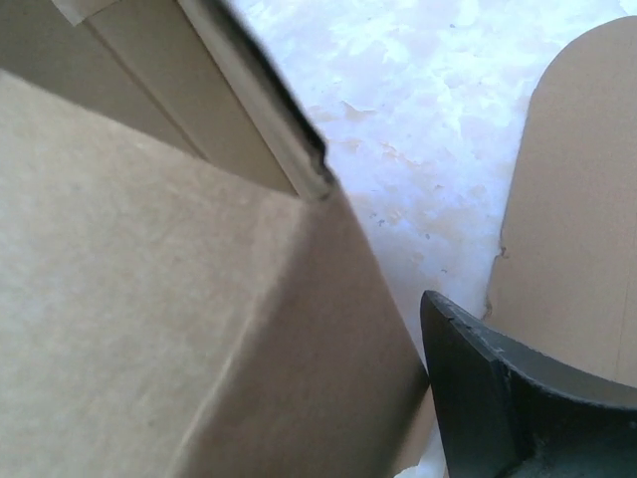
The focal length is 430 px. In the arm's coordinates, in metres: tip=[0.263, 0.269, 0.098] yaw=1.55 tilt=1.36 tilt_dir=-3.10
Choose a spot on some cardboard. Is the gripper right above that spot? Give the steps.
Cardboard: at (622, 293)
Where the gripper would land: (370, 355)
Offset right in the image ≈ 0.122 m
Offset up in the image ≈ 0.021 m
Image right, in the arm's axes = (cos(yaw), sin(yaw)) = (cos(1.55), sin(1.55)) = (0.021, 1.000)
Image up, in the arm's axes = (-sin(yaw), cos(yaw)) = (-1.000, 0.021)
Move = offset right * image right + offset up * image up = 0.122 * (0.021, 1.000) + 0.021 * (-1.000, 0.021) = (-0.018, 0.122) m
Target = tip + move = (0.263, 0.269) + (-0.018, 0.122) = (0.245, 0.391) m
Distance to move = sqrt((-0.018)^2 + 0.122^2) = 0.123 m
Lined up (within 0.02 m)? 0.123 >= 0.02, so no
